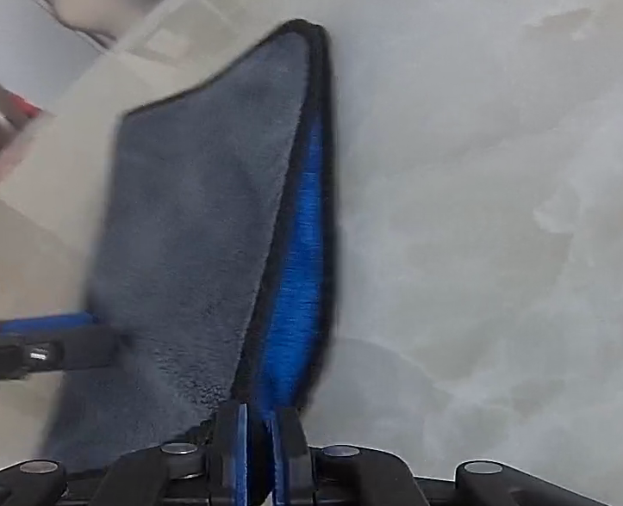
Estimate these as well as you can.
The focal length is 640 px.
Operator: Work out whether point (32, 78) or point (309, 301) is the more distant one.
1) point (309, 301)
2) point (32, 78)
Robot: 2
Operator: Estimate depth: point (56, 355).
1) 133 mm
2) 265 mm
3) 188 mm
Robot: 2
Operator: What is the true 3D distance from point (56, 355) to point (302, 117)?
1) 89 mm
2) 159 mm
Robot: 2
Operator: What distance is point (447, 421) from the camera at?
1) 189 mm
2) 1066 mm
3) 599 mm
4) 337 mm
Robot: 1
